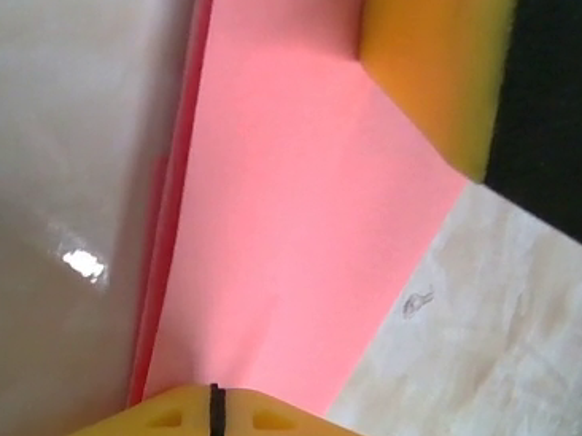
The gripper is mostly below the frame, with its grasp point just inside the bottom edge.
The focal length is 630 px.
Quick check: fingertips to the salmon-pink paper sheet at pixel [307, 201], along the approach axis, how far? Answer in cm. 2.7 centimeters
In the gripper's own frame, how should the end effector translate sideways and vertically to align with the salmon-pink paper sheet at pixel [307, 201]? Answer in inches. right by 0.6 inches; up by 0.9 inches
